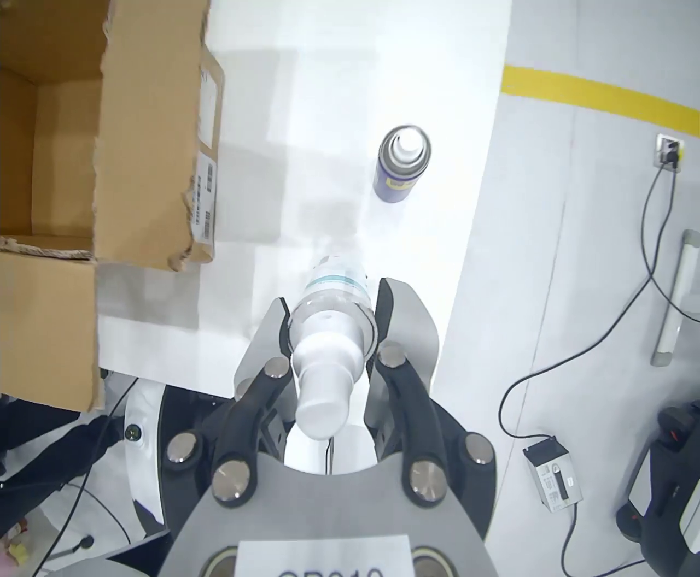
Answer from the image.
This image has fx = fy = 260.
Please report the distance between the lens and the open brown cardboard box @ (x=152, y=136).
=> 18.8 centimetres
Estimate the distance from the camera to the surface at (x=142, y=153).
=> 18.9 centimetres
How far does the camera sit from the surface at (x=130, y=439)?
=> 66.3 centimetres
